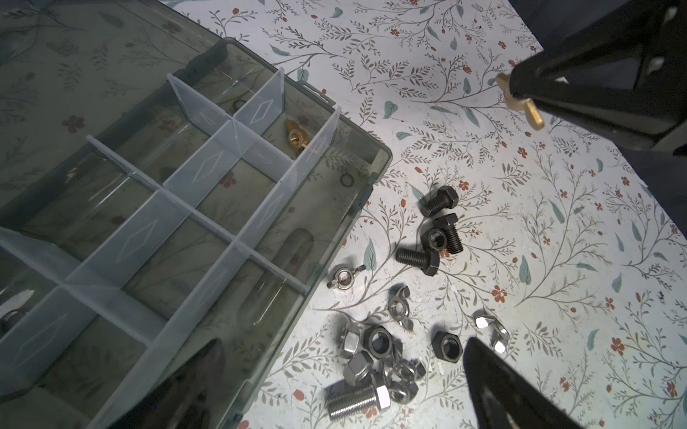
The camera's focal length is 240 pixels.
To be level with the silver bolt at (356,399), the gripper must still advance 4.6 centimetres.
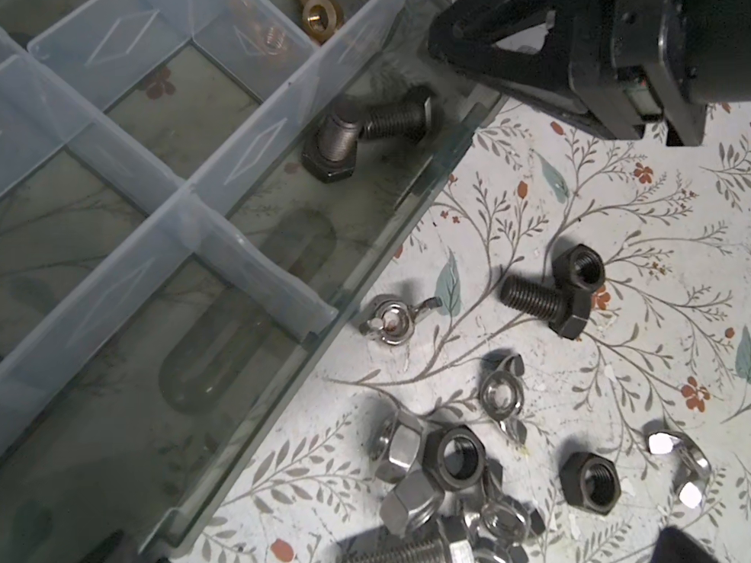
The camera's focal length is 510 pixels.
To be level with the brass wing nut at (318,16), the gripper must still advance 22.0 centimetres.
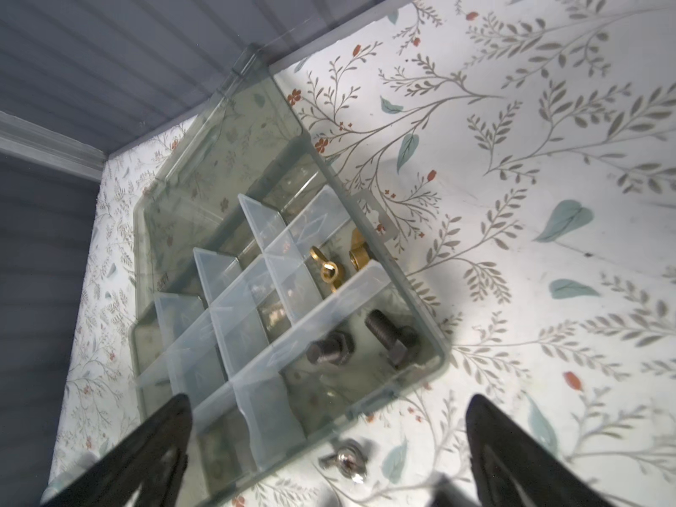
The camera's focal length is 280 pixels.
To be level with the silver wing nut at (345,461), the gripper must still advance 6.5 centimetres.
